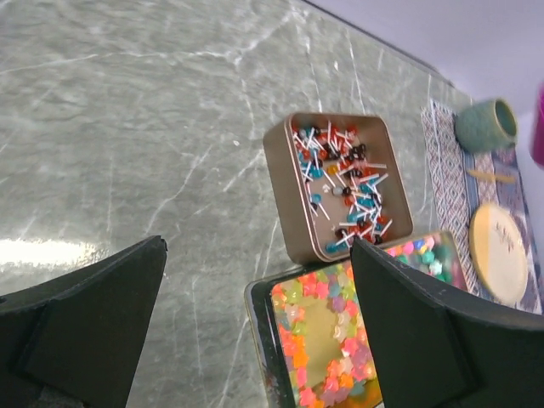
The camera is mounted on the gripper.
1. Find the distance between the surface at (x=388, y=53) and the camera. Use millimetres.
around 640 mm
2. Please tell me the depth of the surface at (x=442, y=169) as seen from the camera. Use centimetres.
around 65.1 cm
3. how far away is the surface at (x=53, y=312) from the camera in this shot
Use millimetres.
around 74 mm
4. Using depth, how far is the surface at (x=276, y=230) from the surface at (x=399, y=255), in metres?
around 0.214 m
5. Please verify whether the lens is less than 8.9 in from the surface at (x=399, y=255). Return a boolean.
false
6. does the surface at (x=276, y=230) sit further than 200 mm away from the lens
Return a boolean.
true
